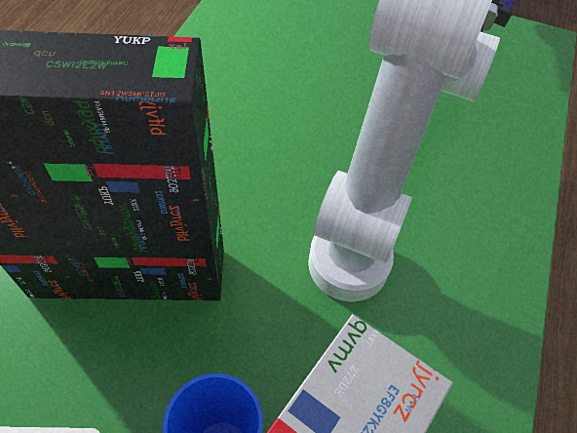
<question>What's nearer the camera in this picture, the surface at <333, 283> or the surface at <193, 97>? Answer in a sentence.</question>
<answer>The closer one is the surface at <193, 97>.</answer>
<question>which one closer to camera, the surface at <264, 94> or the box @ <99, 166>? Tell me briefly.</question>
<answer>the box @ <99, 166></answer>
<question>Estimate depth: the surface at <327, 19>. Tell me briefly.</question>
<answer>Roughly 32.0 inches from the viewpoint.</answer>
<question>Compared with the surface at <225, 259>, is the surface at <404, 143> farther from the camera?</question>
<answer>Nope</answer>
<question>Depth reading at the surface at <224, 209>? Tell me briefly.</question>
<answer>24.3 inches from the camera.</answer>
